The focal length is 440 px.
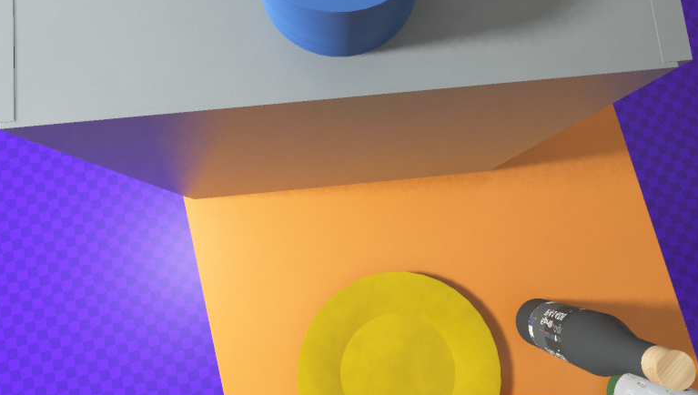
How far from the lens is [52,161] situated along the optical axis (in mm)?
1382

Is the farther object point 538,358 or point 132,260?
point 132,260

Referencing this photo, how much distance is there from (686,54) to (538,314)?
0.336 meters

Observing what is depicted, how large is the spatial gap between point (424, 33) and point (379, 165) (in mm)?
219

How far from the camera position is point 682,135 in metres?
1.435

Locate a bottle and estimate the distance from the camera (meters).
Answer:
[601, 344], 0.398 meters

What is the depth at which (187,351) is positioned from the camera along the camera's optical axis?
4.326 ft

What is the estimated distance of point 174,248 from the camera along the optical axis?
4.449 feet

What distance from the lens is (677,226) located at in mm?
1397

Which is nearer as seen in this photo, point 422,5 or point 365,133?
point 422,5

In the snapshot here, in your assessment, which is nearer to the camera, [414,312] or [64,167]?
[414,312]

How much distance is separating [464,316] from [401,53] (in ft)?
1.287

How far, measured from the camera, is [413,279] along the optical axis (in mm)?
552

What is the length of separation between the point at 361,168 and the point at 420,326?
22.4cm

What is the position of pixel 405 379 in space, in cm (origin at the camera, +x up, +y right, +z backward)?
(-22.8, 7.1, -54.7)

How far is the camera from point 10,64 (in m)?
0.249

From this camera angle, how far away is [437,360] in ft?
1.806

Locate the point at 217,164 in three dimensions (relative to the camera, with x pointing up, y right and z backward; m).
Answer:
(0.029, -0.117, -0.385)
